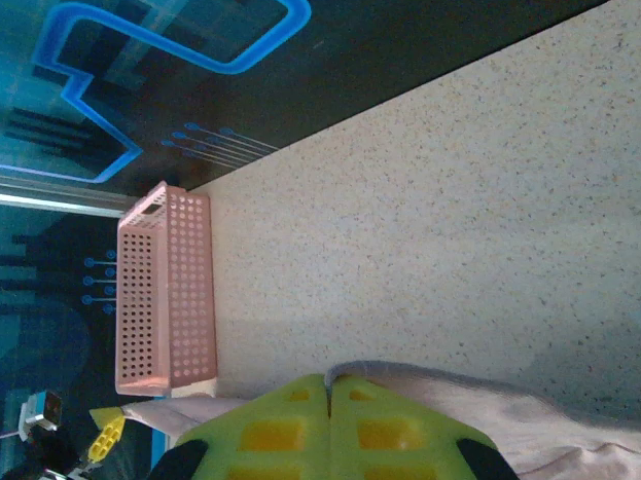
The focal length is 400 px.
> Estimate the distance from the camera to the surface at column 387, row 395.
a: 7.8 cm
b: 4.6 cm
a
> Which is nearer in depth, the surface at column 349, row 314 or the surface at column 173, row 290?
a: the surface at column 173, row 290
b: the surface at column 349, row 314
b
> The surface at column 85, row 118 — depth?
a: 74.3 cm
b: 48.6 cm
b
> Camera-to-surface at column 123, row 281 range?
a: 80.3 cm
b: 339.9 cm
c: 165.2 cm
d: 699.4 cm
a
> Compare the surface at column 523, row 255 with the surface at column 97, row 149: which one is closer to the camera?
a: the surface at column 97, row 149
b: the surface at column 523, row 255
b
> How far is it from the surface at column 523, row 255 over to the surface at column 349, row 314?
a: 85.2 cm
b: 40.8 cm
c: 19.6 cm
c
